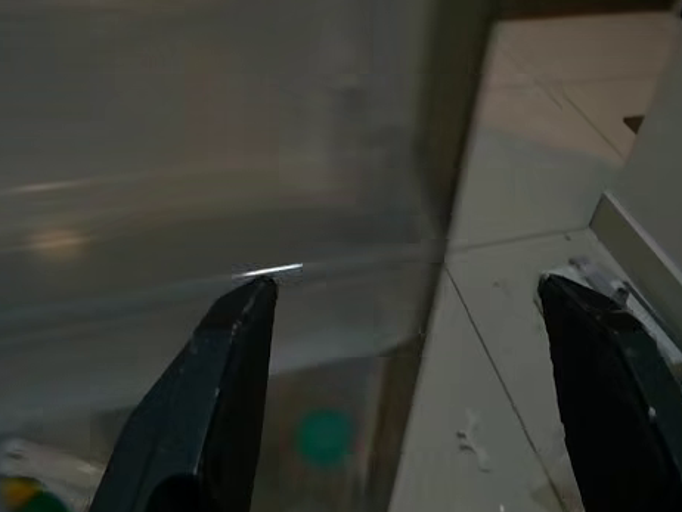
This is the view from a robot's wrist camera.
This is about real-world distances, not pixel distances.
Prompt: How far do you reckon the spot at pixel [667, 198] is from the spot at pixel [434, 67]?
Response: Just about 87.2 centimetres.

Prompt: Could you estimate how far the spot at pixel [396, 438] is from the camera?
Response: I'd estimate 45.9 centimetres.

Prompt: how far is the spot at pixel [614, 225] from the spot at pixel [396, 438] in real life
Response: About 78.2 centimetres, straight-line.

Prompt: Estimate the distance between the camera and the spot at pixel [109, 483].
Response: Roughly 7.0 centimetres from the viewpoint.

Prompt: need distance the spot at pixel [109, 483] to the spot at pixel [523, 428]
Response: Estimated: 88.0 centimetres.

